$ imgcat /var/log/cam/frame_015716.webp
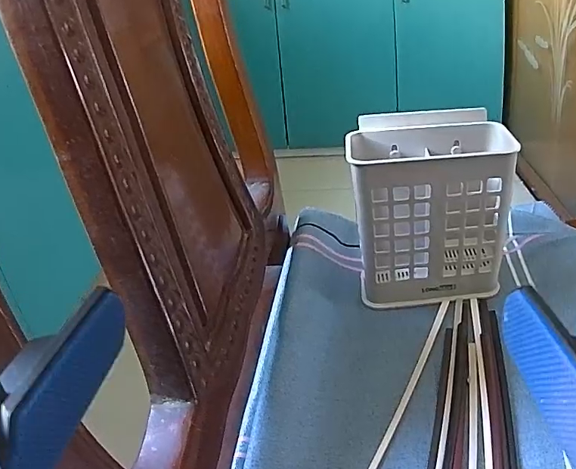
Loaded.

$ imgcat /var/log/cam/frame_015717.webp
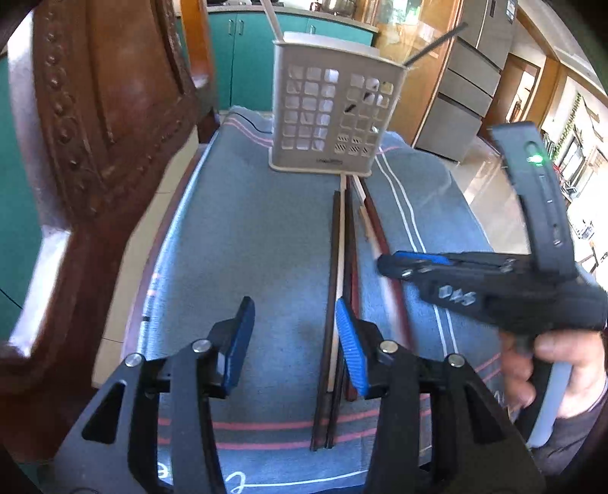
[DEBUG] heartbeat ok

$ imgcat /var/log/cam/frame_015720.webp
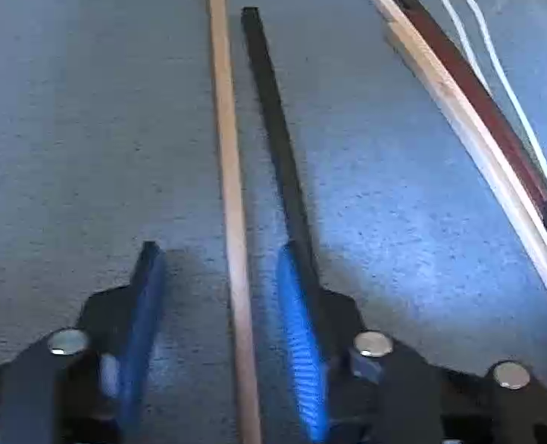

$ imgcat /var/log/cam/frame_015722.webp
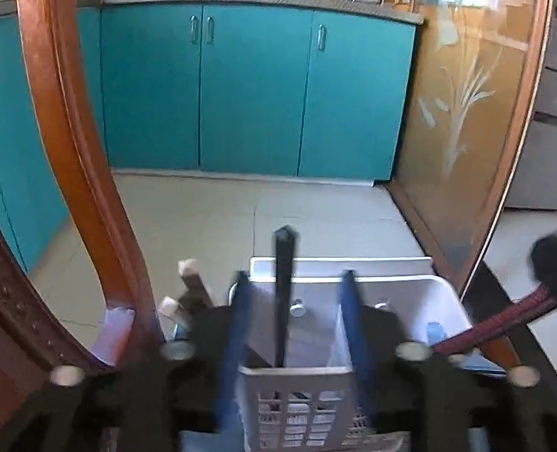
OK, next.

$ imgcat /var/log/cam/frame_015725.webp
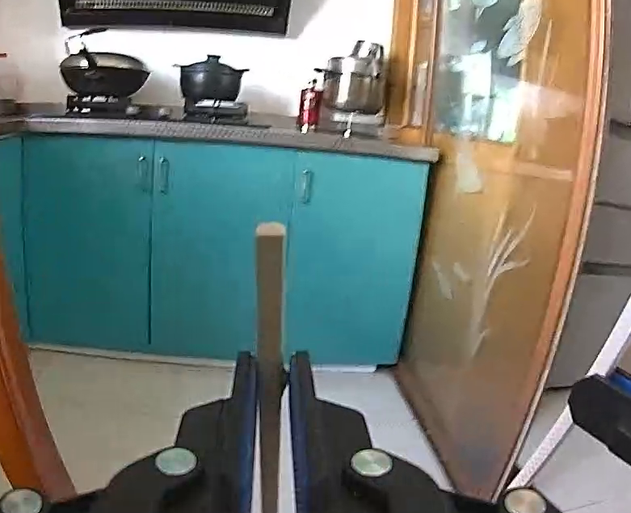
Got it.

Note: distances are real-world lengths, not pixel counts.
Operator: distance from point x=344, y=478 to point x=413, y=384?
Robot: 1570 mm
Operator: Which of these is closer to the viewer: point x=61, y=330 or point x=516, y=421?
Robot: Point x=516, y=421
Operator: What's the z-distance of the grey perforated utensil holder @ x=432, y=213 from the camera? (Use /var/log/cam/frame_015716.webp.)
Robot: 372 mm
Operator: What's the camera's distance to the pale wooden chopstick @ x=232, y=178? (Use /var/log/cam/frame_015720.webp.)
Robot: 140 mm
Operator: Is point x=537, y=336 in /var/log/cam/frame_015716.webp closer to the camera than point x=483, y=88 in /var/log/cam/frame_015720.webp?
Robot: Yes
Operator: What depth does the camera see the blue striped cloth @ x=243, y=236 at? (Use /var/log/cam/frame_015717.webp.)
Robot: 196 mm
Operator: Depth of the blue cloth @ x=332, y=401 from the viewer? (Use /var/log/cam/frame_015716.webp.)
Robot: 343 mm
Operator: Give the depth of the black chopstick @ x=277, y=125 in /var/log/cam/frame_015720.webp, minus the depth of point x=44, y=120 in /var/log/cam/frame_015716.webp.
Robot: -36 mm
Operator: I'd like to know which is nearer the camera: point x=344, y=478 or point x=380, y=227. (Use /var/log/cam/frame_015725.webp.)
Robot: Point x=344, y=478
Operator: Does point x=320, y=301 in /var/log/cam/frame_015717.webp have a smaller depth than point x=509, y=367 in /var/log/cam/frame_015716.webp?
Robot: Yes
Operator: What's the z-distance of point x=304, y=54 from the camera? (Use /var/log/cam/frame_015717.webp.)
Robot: 162 mm
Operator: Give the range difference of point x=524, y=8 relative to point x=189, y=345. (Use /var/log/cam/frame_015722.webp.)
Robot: 548 mm
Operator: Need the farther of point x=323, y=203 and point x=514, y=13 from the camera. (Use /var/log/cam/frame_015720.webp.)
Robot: Point x=514, y=13
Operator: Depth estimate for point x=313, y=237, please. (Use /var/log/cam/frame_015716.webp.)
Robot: 487 mm
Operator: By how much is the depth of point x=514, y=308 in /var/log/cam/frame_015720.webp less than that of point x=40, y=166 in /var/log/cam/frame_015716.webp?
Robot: 760 mm
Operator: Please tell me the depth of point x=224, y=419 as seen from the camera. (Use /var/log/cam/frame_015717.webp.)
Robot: 107 mm
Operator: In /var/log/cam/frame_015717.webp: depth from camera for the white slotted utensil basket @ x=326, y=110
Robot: 213 mm
